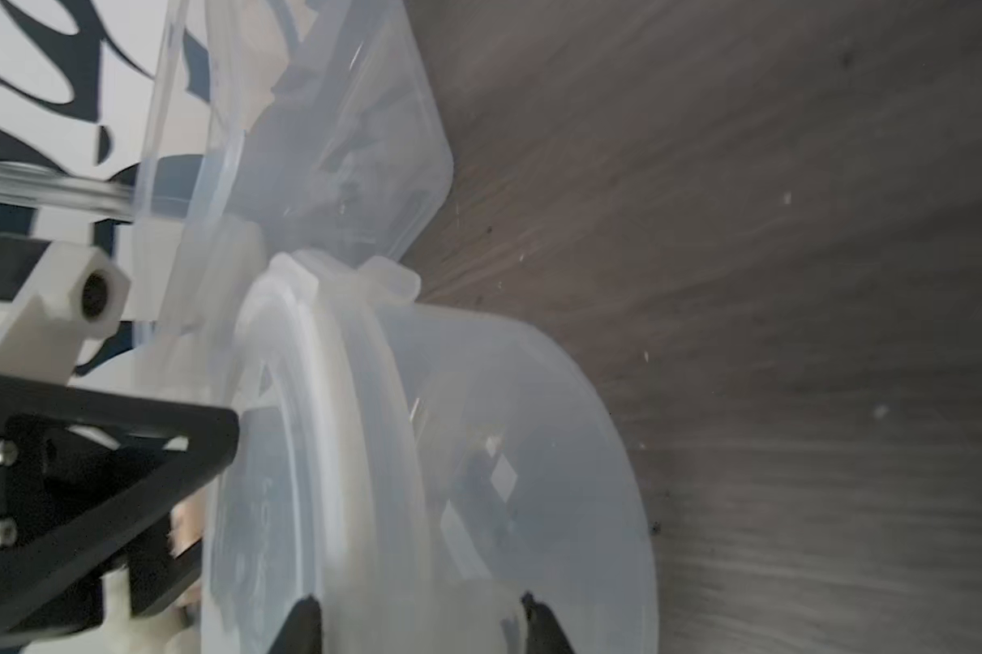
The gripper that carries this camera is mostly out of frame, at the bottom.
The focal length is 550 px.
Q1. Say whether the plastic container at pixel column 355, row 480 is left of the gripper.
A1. Yes

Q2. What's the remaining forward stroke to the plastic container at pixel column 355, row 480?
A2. Roughly 0.6 cm

